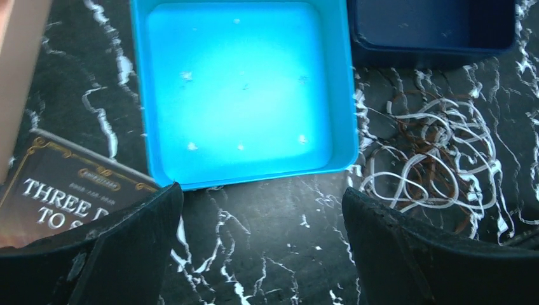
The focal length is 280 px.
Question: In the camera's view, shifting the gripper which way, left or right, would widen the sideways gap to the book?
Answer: right

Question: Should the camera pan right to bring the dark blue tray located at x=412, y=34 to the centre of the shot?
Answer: yes

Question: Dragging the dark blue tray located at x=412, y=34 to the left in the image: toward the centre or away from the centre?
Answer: toward the centre

